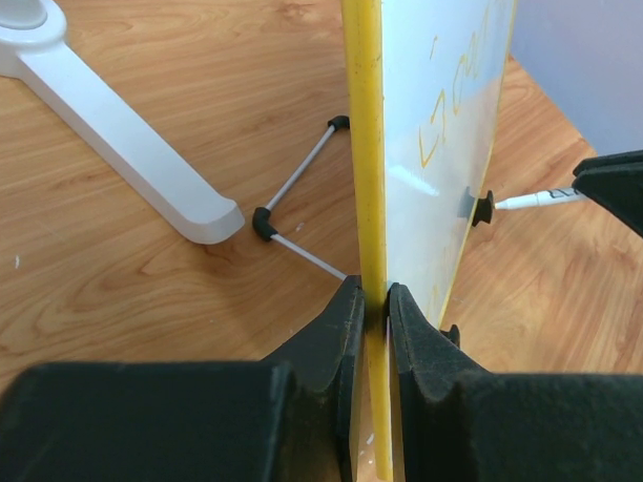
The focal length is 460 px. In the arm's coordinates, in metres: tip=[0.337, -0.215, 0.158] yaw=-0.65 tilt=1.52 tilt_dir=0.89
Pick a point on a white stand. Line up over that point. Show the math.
White stand: at (7, 27)
Going straight down, the gripper lands at: (376, 291)
Offset right in the image ≈ -0.188 m
Offset up in the image ≈ 0.173 m
Image right, in the arm's axes = (cos(yaw), sin(yaw)) = (cos(-0.65), sin(-0.65)) = (0.796, -0.605)
Image up, in the arm's axes = (-sin(yaw), cos(yaw)) = (0.605, 0.796)
Move = offset right × image right + offset up × image up = -0.188 × (0.796, -0.605) + 0.173 × (0.605, 0.796) = (-0.045, 0.251) m
Goal = tip + move = (0.337, -0.215) + (-0.045, 0.251) = (0.292, 0.036) m
Length of the move = √((-0.045)² + 0.251²) = 0.255 m
Lined up before the move (within 0.02 m)? 0.255 ≥ 0.02, so no
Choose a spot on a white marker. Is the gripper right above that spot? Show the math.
White marker: at (561, 195)
Going straight down, the gripper lands at: (376, 291)
Offset right in the image ≈ 0.143 m
Offset up in the image ≈ 0.121 m
Image right, in the arm's axes = (cos(yaw), sin(yaw)) = (cos(-0.65), sin(-0.65)) = (0.796, -0.605)
Image up, in the arm's axes = (-sin(yaw), cos(yaw)) = (0.605, 0.796)
Move = offset right × image right + offset up × image up = 0.143 × (0.796, -0.605) + 0.121 × (0.605, 0.796) = (0.187, 0.010) m
Goal = tip + move = (0.337, -0.215) + (0.187, 0.010) = (0.524, -0.205) m
Length of the move = √(0.187² + 0.010²) = 0.187 m
Lined up (within 0.02 m)? 0.187 ≥ 0.02, so no
